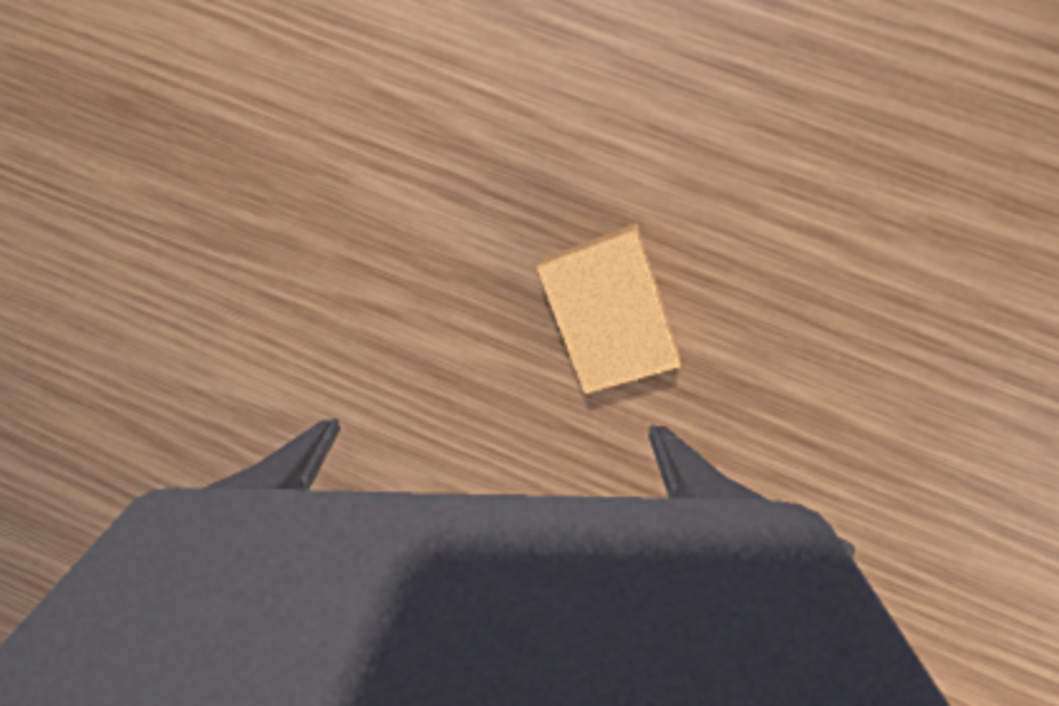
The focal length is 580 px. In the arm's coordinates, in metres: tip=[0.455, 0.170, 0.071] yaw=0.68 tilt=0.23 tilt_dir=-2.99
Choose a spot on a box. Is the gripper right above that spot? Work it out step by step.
Box: at (608, 311)
Going straight down, the gripper lands at: (562, 307)
Error right in the image ≈ 0.024 m
Error up in the image ≈ 0.006 m
Image right, in the arm's axes = (cos(yaw), sin(yaw)) = (cos(0.68), sin(0.68)) = (0.778, 0.629)
Image up, in the arm's axes = (-sin(yaw), cos(yaw)) = (-0.629, 0.778)
Move = error right × image right + error up × image up = 0.024 × (0.778, 0.629) + 0.006 × (-0.629, 0.778) = (0.015, 0.020) m
Goal = tip + move = (0.455, 0.170) + (0.015, 0.020) = (0.470, 0.190) m
Distance to move = √(0.015² + 0.020²) = 0.025 m
Lined up (within 0.02 m)? 0.025 ≥ 0.02, so no
